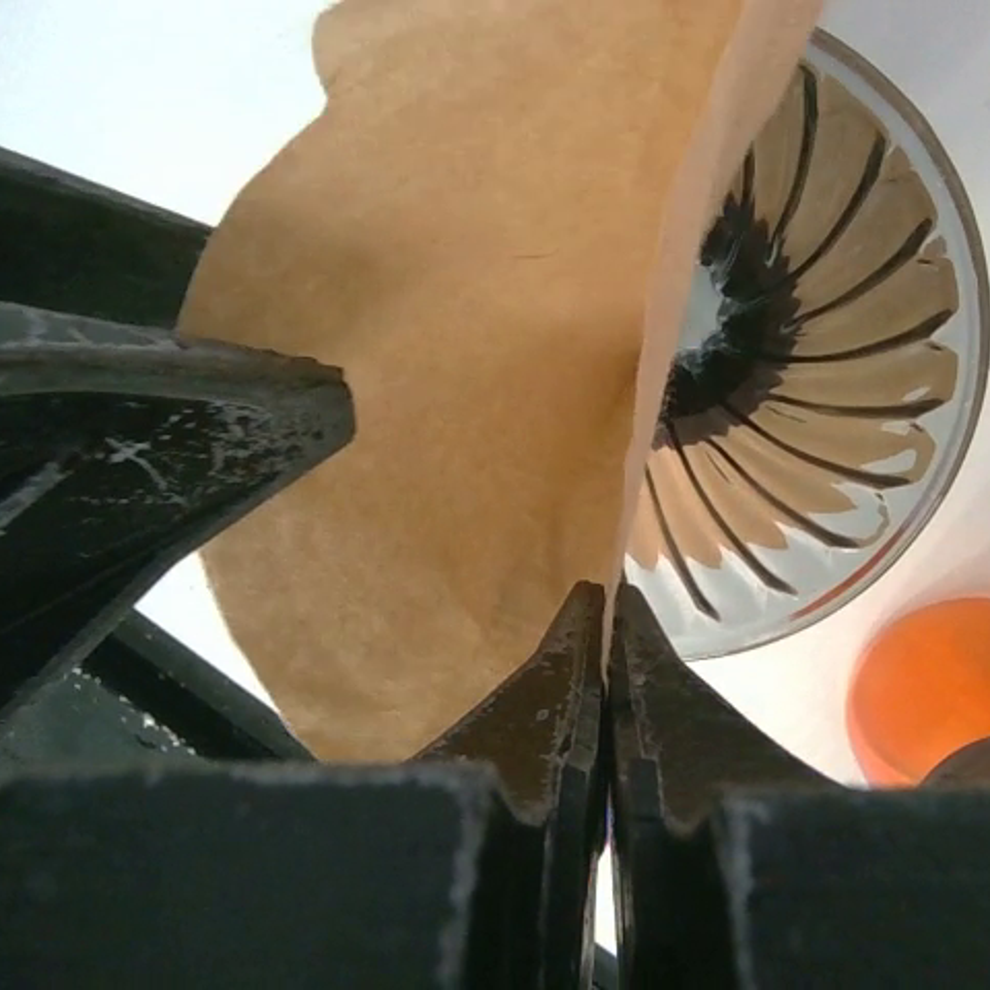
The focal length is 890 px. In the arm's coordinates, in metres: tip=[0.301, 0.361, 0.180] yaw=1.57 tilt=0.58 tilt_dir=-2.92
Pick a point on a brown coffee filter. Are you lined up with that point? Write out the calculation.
Brown coffee filter: at (452, 246)
Going straight down, the gripper lands at: (678, 386)
Error right in the picture ≈ -0.020 m
Error up in the picture ≈ 0.057 m
Picture right, in the arm's axes = (cos(yaw), sin(yaw)) = (cos(1.57), sin(1.57)) = (0.001, 1.000)
Picture up, in the arm's axes = (-sin(yaw), cos(yaw)) = (-1.000, 0.001)
Move = error right * picture right + error up * picture up = -0.020 * (0.001, 1.000) + 0.057 * (-1.000, 0.001) = (-0.057, -0.020) m
Target = tip + move = (0.301, 0.361) + (-0.057, -0.020) = (0.244, 0.341) m
Distance to move = sqrt((-0.057)^2 + (-0.020)^2) = 0.060 m
Lined up (within 0.02 m)? 0.060 >= 0.02, so no
